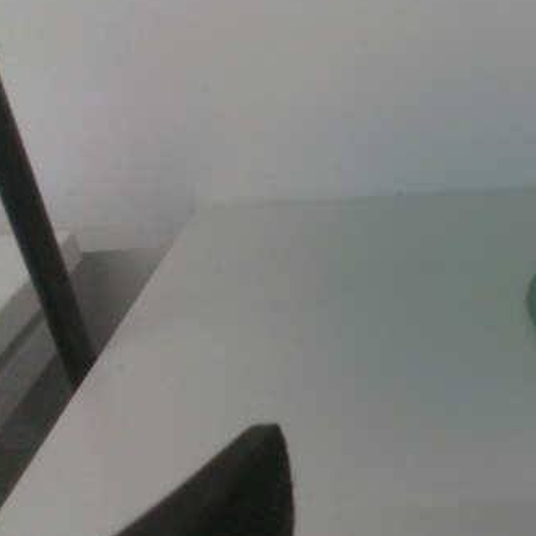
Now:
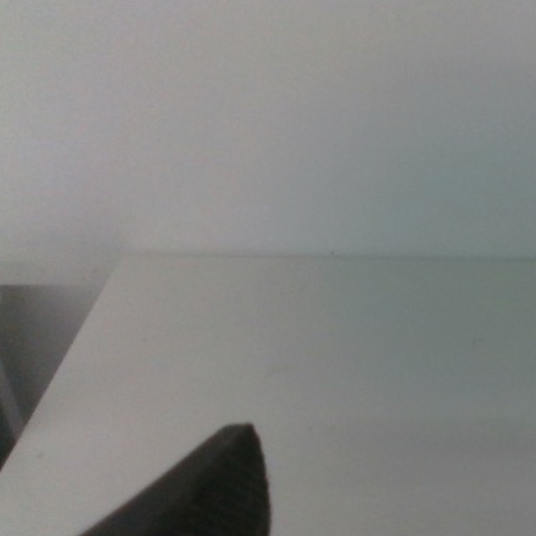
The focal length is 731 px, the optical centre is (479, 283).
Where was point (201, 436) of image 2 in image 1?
[278, 343]
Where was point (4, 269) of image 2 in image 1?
[84, 232]
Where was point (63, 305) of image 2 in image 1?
[143, 267]
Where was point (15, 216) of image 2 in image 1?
[91, 176]
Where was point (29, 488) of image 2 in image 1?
[110, 394]
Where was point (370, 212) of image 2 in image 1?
[433, 143]
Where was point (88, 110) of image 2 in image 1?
[153, 59]
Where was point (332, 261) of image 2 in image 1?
[400, 199]
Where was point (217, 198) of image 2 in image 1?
[282, 140]
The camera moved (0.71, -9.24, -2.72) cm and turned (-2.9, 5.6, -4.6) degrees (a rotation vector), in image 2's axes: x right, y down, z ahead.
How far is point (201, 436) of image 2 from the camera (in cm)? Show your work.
Same point in image 1: (278, 343)
Lens distortion: small
Without the rotation = (278, 343) rotated by (2.9, -5.6, 4.6) degrees = (197, 288)
Parallax in y = 288 − 436 = -148 px
Pixels from centre = 288 − 283 = 5 px
Depth = (focal length × move down − pixels from centre × move ahead) ÷ parallax = (731 × (-9.24) − 5 × (-2.72)) ÷ (-148) = (-6754.44 − (-13.6)) ÷ (-148) = -6740.84 ÷ (-148) = 45.5 cm
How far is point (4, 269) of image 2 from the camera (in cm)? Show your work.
Same point in image 1: (84, 232)
Lens distortion: small
Without the rotation = (84, 232) rotated by (2.9, -5.6, 4.6) degrees = (-9, 154)
Parallax in y = 154 − 269 = -115 px
Pixels from centre = 154 − 283 = -129 px
Depth = (focal length × move down − pixels from centre × move ahead) ÷ parallax = (731 × (-9.24) − (-129) × (-2.72)) ÷ (-115) = (-6754.44 − 350.88) ÷ (-115) = -7105.32 ÷ (-115) = 61.8 cm
